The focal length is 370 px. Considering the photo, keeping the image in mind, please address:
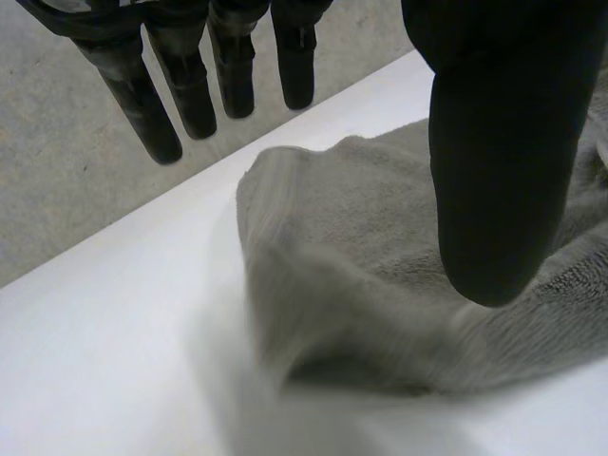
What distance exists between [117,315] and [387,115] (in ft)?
1.43

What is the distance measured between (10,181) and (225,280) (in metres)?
0.46

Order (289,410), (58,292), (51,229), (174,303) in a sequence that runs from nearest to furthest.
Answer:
(289,410) < (174,303) < (58,292) < (51,229)

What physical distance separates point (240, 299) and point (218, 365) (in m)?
0.06

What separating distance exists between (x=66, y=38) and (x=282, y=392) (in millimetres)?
617

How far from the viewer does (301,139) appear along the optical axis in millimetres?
615

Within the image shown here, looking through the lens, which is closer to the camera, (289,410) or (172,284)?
(289,410)

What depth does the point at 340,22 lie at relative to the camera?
30.37 inches

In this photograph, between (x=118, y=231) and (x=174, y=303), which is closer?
(x=174, y=303)

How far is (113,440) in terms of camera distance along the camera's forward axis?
0.23 meters

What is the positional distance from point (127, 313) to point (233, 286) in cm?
11.9

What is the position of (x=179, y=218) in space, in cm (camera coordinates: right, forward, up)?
(-18.0, 53.2, 1.9)

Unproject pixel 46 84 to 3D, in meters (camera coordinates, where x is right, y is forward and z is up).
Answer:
(-0.389, 0.555, 0.221)

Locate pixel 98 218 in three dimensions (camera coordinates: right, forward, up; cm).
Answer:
(-35.6, 63.8, 2.3)

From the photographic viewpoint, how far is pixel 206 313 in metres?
0.30

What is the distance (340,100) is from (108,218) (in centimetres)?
48.6

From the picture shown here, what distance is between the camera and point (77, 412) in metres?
0.27

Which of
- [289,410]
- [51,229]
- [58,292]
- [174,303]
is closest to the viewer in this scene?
[289,410]

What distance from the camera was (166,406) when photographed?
0.780 ft

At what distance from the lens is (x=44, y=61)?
0.55m

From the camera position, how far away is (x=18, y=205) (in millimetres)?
577

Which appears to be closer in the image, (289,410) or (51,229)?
(289,410)

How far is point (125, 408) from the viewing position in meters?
0.25
